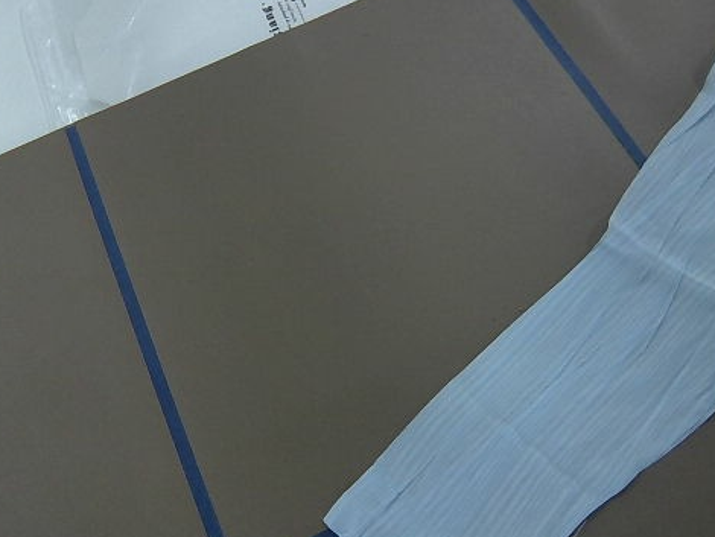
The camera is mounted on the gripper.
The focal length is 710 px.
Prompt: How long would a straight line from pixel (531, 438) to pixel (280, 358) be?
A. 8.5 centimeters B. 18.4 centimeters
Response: B

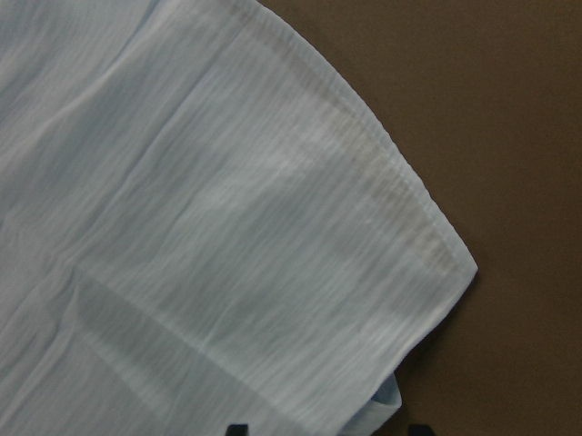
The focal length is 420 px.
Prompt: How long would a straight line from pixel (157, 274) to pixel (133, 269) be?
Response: 1.3 centimeters

